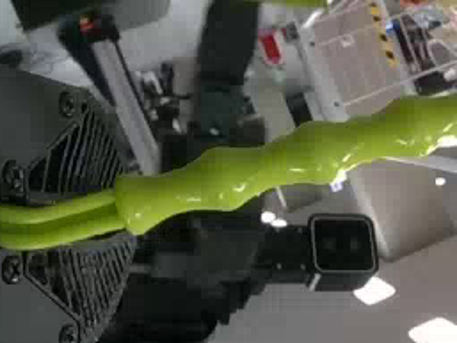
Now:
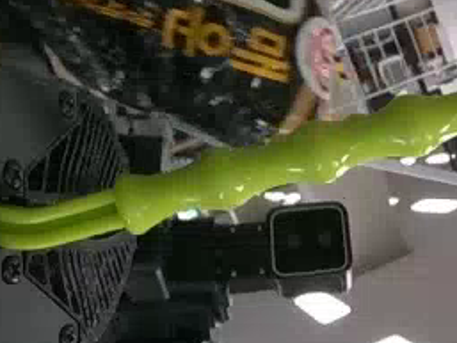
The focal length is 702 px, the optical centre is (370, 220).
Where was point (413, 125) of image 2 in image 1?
moved
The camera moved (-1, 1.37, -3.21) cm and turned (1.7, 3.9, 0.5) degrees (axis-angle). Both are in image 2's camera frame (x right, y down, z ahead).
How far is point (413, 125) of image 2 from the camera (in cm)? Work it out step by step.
Same point in image 1: it moved, so can't triangulate
Estimated depth ≈ 14.3 cm
